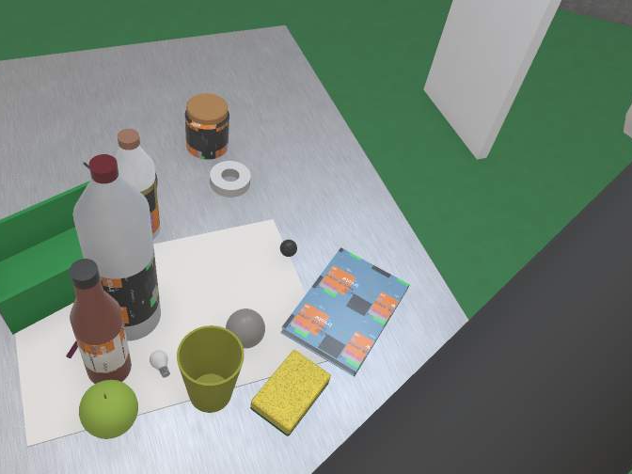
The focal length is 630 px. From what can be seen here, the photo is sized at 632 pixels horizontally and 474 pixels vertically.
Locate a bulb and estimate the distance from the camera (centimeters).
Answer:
(160, 362), 84.9 centimeters

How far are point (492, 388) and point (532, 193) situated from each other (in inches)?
94.04

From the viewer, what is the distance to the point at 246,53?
1.35 m

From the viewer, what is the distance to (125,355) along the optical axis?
81.6 cm

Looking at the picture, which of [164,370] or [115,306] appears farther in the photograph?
[164,370]

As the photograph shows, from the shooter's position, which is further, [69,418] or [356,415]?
[356,415]

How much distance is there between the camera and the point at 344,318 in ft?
3.09

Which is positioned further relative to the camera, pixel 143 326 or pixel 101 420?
pixel 143 326

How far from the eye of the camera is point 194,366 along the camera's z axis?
0.83 m

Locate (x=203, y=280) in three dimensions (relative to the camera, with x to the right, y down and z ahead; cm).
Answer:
(-17.5, 6.8, 96.8)

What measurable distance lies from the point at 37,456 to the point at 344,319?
0.45 meters

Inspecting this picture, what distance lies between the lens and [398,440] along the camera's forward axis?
23.0 cm

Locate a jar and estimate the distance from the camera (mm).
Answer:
(207, 126), 1072 mm

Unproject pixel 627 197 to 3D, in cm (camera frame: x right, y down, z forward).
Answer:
(12.8, -1.6, 26.3)

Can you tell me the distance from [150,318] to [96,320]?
0.15m

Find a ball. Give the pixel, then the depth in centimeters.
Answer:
(288, 247), 99.8 centimeters

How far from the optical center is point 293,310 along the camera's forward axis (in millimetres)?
938

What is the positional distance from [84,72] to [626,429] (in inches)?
48.70

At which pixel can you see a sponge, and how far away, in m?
(290,392), 0.844 m

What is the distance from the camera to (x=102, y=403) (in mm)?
756

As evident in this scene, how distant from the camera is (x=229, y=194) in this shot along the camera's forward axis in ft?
3.54
